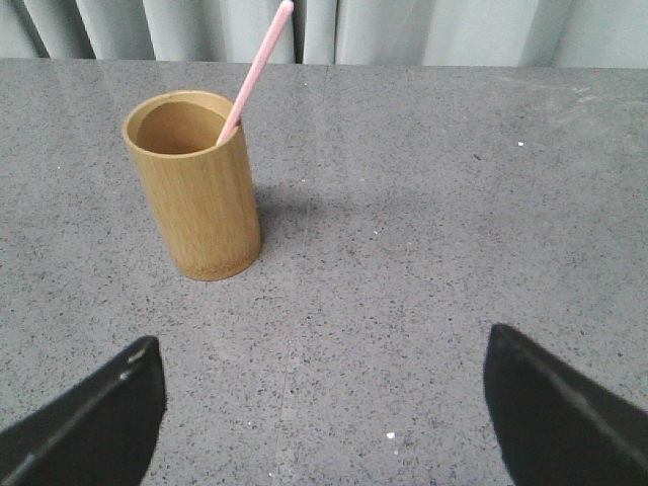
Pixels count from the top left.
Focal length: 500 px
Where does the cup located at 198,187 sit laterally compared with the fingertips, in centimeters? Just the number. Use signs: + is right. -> -8.6
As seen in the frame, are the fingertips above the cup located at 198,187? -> no
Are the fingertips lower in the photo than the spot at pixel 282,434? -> no
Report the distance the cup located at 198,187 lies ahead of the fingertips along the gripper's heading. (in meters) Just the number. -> 0.222
